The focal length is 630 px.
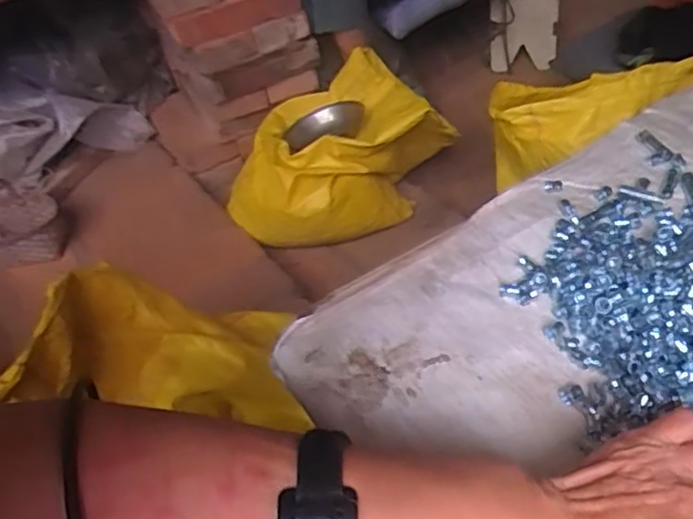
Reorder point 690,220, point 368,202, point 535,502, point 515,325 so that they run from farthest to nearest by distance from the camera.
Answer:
point 368,202 → point 690,220 → point 515,325 → point 535,502

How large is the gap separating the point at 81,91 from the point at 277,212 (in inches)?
22.01

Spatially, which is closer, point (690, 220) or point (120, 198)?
point (690, 220)

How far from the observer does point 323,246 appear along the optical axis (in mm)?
1308

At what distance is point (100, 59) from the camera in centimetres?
144.0

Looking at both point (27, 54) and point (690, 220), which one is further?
point (27, 54)

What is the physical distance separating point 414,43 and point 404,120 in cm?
54.1

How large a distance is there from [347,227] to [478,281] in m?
0.769

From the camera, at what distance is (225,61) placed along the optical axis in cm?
129.3

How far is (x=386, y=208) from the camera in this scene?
1.251 metres

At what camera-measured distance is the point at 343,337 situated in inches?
17.82

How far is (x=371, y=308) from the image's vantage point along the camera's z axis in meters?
0.474

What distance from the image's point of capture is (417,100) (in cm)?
117.0

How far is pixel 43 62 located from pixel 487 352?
1.364 m

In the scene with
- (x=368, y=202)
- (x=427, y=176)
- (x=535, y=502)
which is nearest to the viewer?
(x=535, y=502)

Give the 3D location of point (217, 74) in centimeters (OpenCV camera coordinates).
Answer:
(-25.0, -36.7, 131.2)

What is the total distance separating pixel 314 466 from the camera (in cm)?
29.3

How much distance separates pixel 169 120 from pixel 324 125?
0.455 m

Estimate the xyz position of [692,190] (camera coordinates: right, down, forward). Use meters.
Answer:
(0.304, -0.062, 0.524)

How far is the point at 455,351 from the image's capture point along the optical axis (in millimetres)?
437

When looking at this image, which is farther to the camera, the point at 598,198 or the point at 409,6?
the point at 409,6

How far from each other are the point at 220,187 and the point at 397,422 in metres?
1.158

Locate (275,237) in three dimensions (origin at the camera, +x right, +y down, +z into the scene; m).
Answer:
(-0.137, -0.043, 1.278)
